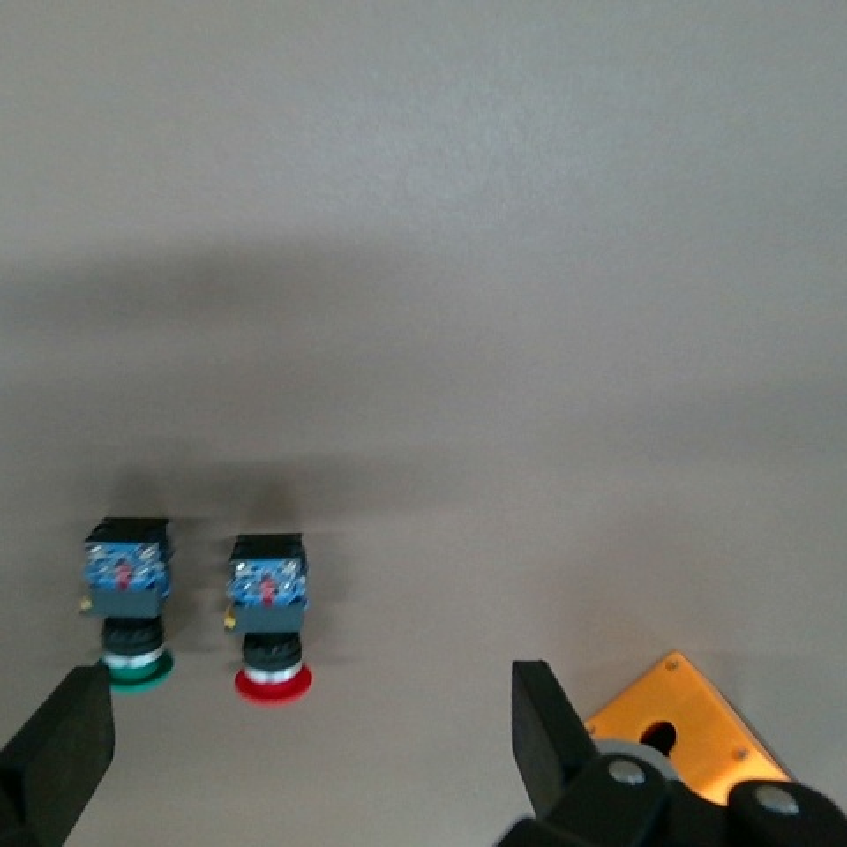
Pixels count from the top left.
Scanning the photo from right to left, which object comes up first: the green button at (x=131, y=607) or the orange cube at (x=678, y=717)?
the orange cube
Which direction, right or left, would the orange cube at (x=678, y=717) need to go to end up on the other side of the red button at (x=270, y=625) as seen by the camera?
left
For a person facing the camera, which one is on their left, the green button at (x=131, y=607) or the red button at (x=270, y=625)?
the red button
